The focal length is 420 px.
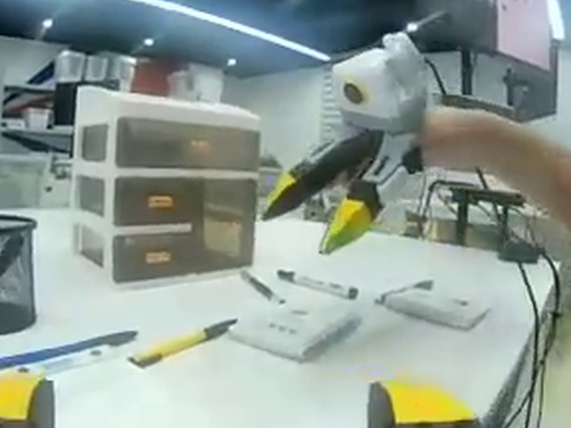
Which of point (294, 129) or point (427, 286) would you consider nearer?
point (427, 286)

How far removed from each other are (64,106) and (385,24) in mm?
3787

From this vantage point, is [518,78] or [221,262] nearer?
[221,262]

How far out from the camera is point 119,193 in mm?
455

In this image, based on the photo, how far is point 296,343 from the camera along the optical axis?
34.8 centimetres

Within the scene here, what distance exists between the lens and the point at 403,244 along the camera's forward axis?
3.071 ft

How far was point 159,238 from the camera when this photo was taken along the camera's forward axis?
1.641 feet

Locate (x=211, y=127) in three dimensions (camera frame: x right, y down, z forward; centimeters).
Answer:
(-9.7, -11.3, 53.7)

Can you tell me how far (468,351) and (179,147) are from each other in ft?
1.32

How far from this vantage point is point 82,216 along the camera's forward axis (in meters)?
0.54

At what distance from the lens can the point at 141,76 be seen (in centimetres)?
525.1

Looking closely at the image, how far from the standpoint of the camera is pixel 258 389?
284 millimetres

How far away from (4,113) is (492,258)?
5.25 m

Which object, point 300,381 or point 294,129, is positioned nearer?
point 300,381

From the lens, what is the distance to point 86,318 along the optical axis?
371mm

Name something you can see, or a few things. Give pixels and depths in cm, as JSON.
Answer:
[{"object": "dark marker", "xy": [326, 286], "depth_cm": 54.5}]

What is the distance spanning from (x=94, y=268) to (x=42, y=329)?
0.763 ft

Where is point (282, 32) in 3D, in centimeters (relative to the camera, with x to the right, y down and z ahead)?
(1.9, -230.1, 500.8)
